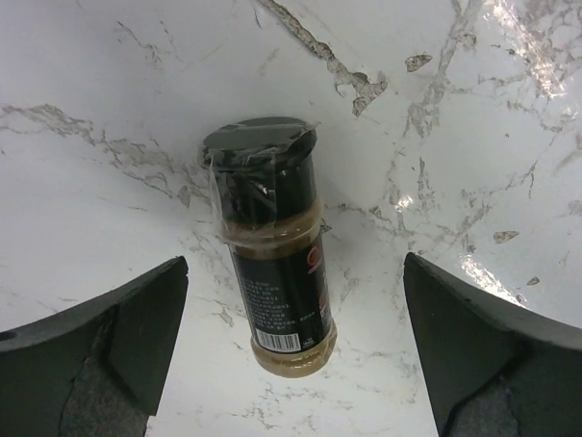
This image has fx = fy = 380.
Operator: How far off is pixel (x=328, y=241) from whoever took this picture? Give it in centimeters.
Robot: The camera is 17.5 centimeters from pixel (x=328, y=241).
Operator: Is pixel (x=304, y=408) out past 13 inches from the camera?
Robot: no
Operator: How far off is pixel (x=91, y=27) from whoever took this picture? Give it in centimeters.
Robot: Maybe 13.4 centimeters.
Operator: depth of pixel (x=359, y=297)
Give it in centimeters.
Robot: The camera is 19.1 centimeters from pixel (x=359, y=297).
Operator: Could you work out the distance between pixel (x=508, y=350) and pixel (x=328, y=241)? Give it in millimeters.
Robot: Roughly 106 millimeters in a straight line.
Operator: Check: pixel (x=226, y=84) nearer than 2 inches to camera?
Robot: no
